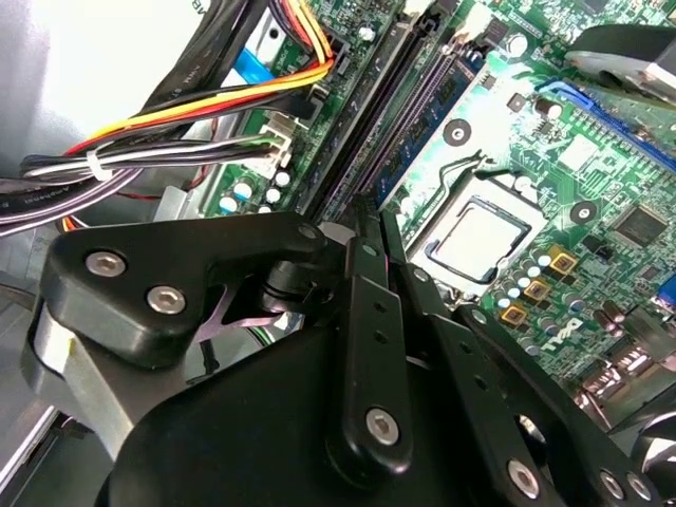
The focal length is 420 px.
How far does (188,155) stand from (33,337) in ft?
0.236

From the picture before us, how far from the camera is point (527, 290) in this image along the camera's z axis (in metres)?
0.210

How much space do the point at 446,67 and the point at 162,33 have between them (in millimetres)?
118

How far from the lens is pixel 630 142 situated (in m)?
0.174

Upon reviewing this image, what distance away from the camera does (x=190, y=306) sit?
7.6cm

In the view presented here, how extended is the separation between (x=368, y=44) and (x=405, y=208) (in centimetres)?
7.2

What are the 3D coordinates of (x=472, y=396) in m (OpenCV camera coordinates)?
(0.026, 0.028, 0.081)

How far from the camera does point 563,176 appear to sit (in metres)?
0.188

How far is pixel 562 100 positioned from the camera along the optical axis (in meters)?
0.170

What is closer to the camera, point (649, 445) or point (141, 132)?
point (141, 132)

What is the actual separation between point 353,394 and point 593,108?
15.4 centimetres

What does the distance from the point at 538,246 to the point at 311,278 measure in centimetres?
13.9

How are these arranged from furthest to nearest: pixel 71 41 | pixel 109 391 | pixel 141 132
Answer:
1. pixel 71 41
2. pixel 141 132
3. pixel 109 391

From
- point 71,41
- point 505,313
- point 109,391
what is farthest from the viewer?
point 505,313

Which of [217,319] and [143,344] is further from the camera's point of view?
[217,319]

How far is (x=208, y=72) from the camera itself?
0.395 ft

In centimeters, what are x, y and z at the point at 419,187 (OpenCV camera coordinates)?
(3.8, -2.8, 19.0)

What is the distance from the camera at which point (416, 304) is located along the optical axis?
115 millimetres

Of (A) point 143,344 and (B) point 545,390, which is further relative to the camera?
(B) point 545,390

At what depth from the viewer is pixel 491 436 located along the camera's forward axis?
7.3 centimetres

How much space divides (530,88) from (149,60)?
16.1 centimetres

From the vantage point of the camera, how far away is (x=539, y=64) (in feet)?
0.540

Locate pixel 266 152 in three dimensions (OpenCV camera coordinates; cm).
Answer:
(-2.6, -3.6, 15.4)
